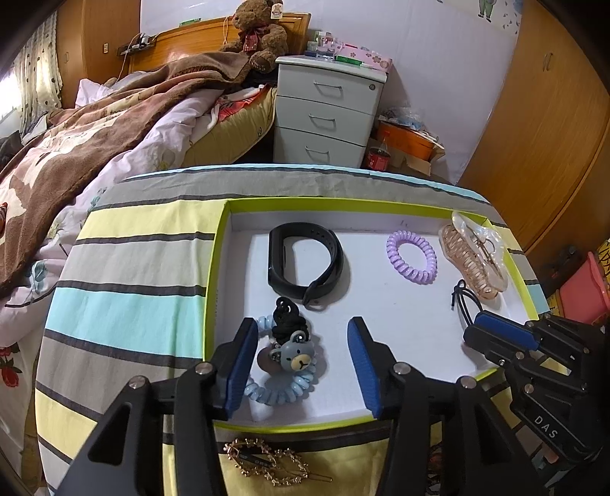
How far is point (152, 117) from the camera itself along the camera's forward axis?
0.428 metres

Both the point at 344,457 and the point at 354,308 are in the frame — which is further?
the point at 354,308

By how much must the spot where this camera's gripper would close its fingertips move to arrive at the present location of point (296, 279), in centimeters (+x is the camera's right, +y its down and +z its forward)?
(-0.4, -2.3, 3.7)

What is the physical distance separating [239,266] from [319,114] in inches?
32.60

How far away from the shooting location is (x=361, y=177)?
0.853 ft

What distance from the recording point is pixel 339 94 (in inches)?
26.66

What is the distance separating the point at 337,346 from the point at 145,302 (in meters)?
0.140

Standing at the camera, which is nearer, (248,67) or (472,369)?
(472,369)

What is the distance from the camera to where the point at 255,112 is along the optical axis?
71.9 centimetres

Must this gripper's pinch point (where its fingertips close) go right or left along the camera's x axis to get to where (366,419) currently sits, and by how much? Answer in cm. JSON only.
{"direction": "right", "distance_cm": 3.1}

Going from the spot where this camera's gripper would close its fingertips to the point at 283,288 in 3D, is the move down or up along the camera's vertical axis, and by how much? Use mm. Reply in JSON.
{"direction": "up", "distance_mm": 19}

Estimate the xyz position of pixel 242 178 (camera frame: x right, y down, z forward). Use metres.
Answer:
(-0.063, -0.090, 0.234)

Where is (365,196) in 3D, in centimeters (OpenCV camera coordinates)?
(6.9, -7.1, 24.0)

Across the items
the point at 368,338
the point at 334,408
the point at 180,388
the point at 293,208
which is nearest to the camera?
the point at 180,388

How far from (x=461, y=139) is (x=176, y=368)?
1.497 meters

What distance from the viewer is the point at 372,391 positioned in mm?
72

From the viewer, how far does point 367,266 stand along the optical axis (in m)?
0.181

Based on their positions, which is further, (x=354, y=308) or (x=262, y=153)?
(x=262, y=153)

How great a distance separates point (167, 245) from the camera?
174 mm

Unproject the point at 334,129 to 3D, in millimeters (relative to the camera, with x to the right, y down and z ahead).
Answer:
(127, -514, 797)

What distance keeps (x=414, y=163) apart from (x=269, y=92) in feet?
2.370

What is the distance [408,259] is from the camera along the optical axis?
0.630 ft

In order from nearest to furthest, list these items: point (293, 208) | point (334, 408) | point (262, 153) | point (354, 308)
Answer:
point (334, 408), point (354, 308), point (293, 208), point (262, 153)

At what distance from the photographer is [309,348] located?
0.118 metres

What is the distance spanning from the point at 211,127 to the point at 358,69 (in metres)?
0.567

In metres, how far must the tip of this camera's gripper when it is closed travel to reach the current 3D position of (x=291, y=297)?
0.025

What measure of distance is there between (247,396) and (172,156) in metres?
0.513
